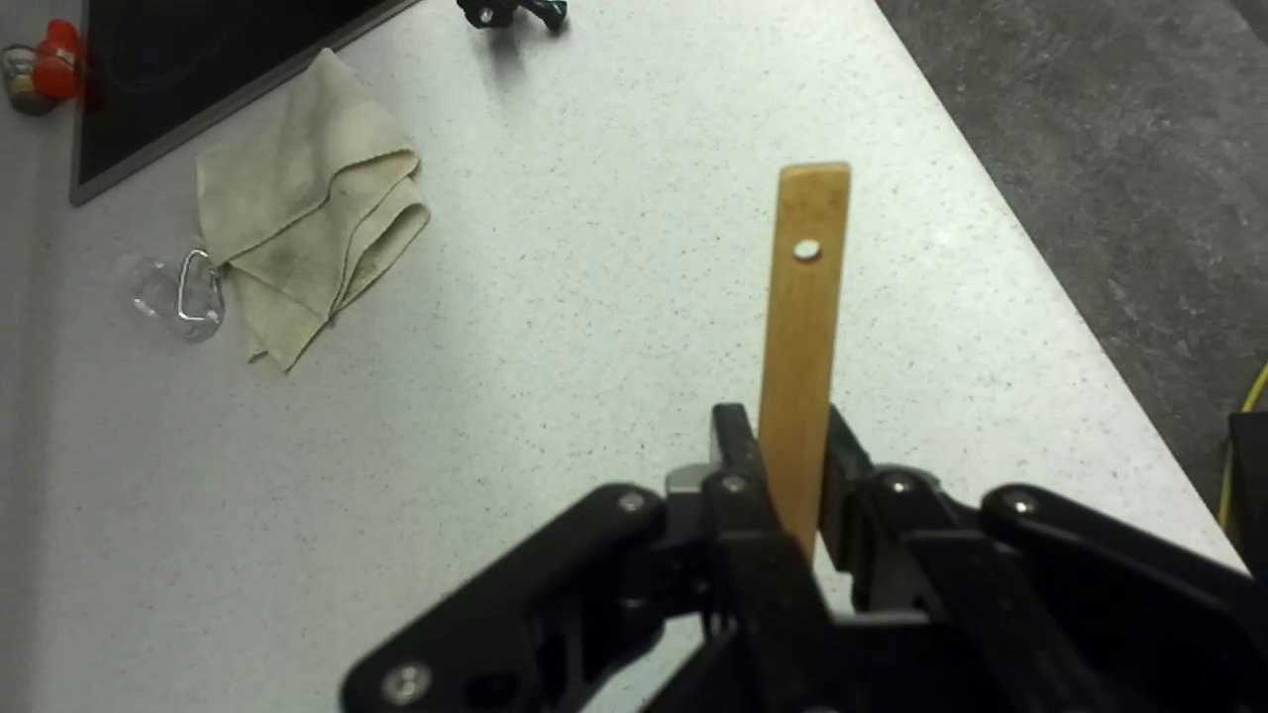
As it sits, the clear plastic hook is 1.8 cm tall.
